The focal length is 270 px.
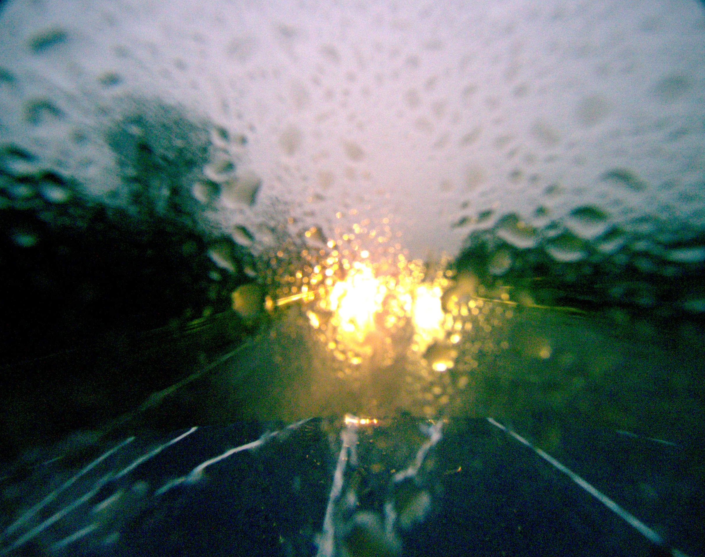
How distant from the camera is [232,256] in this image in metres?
62.5

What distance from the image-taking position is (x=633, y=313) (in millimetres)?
9257

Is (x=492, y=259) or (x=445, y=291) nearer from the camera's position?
(x=445, y=291)

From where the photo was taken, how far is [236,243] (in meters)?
67.4

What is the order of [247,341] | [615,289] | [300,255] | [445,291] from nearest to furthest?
[247,341] < [615,289] < [445,291] < [300,255]

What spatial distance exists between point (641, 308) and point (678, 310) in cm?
112

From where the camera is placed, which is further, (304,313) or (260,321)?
(304,313)

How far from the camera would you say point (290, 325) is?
1044 cm

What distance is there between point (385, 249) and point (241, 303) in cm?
3044

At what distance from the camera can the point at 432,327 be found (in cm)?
905

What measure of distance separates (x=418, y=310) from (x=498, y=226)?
5956 cm

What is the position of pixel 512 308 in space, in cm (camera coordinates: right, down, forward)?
(803, 152, 1331)

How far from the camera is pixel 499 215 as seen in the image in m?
61.8

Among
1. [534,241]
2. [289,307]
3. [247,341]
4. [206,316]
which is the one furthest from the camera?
[534,241]

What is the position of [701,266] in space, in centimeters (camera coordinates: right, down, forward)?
(7176, -245, 5460)

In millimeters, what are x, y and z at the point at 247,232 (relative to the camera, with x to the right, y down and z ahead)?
(-30155, -13036, 76601)

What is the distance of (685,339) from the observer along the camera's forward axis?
6398 millimetres

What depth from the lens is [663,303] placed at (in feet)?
27.8

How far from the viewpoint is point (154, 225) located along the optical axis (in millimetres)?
18386

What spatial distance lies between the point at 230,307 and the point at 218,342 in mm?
20251

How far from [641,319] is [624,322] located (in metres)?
0.41

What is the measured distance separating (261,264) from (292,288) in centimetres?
1355
